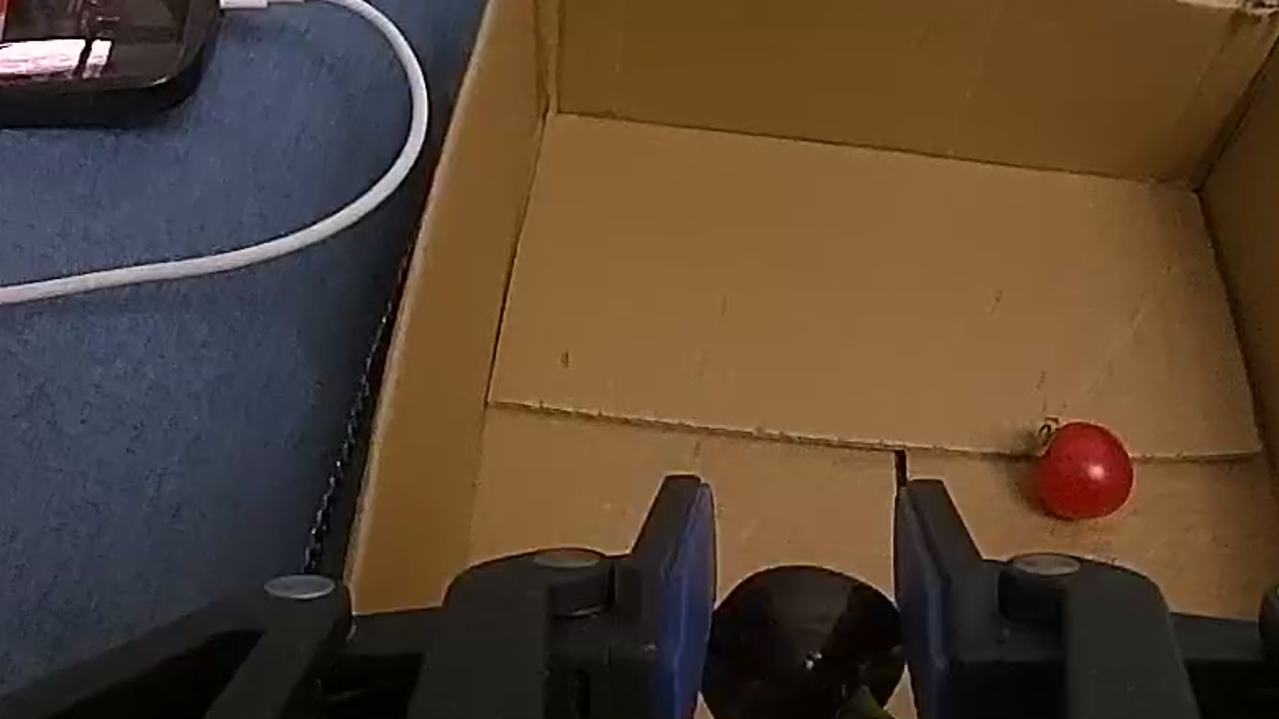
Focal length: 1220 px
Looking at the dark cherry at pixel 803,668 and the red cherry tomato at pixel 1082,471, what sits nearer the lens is the dark cherry.
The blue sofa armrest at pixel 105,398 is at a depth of 24.0 cm.
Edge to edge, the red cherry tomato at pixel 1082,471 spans 3.4 cm.
